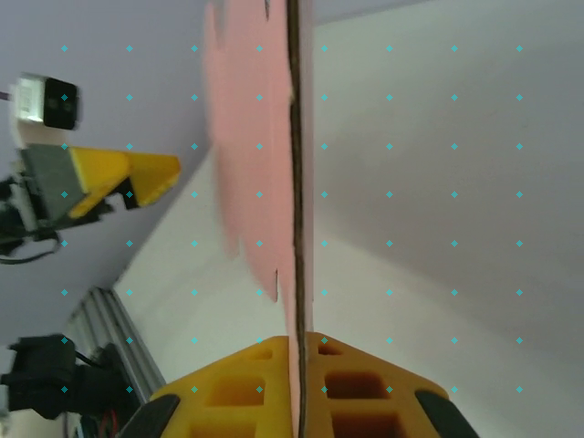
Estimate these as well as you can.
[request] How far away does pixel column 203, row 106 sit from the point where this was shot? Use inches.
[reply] 29.1 inches
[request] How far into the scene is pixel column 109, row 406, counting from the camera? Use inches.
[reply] 19.7 inches
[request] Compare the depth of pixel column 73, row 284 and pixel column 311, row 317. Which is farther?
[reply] pixel column 73, row 284
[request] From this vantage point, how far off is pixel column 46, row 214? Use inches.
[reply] 9.9 inches
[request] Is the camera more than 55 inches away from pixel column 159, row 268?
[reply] no
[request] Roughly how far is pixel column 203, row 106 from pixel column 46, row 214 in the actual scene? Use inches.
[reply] 21.2 inches
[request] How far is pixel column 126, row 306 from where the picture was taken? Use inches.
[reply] 25.8 inches
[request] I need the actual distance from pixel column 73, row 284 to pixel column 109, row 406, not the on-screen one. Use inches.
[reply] 12.8 inches
